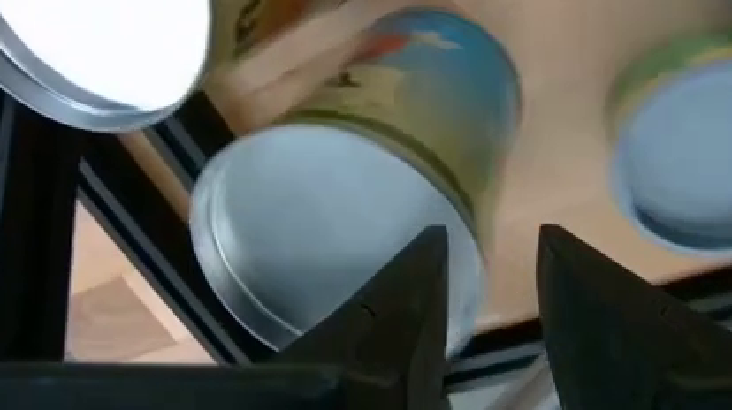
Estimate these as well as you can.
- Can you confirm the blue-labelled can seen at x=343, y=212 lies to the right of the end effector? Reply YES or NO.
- NO.
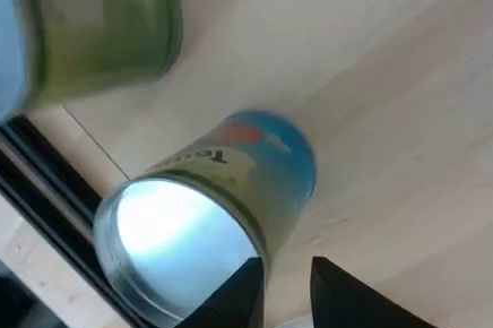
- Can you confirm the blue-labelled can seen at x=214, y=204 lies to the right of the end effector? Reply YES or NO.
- NO.
